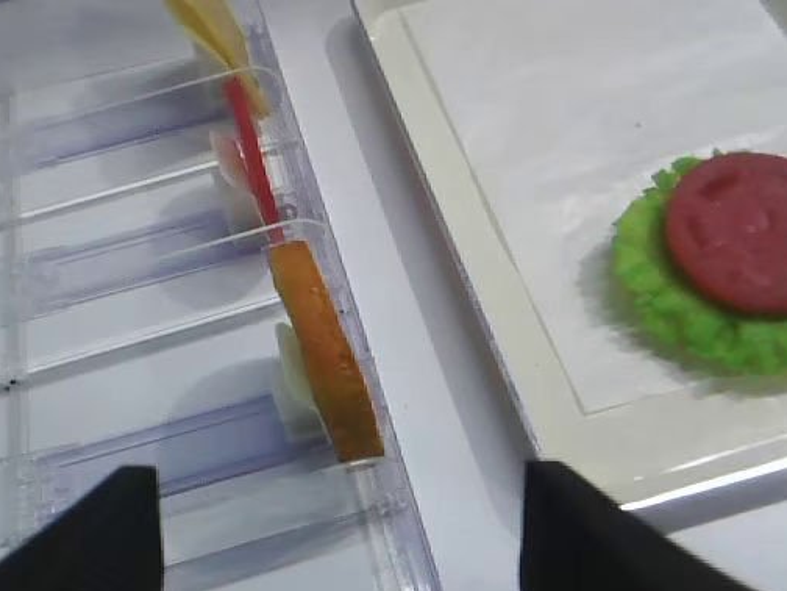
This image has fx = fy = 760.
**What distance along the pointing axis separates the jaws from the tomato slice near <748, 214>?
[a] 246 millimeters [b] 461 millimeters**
[a] 246 millimeters

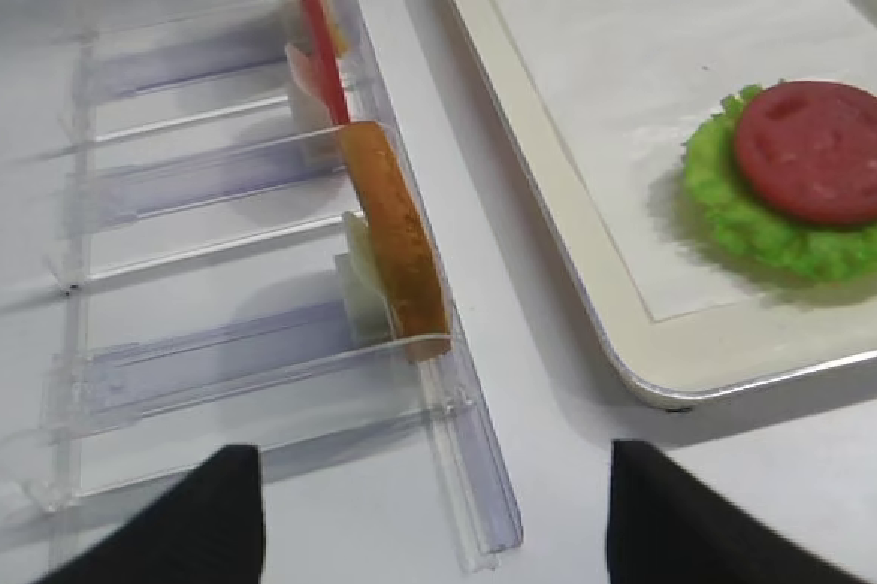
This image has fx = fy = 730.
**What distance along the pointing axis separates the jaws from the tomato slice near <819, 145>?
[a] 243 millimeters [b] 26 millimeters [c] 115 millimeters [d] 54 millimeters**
[a] 243 millimeters

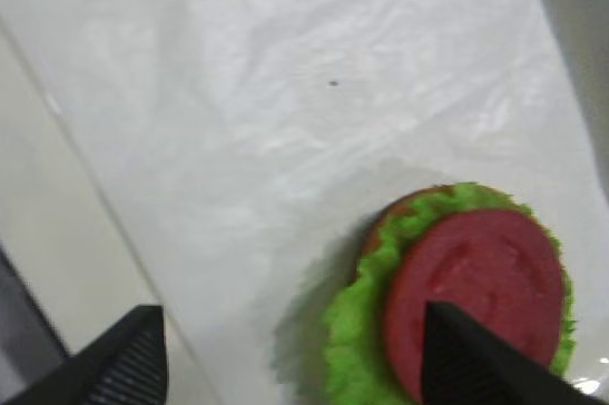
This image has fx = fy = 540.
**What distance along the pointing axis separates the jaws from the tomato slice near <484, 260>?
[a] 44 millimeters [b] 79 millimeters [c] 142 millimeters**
[b] 79 millimeters

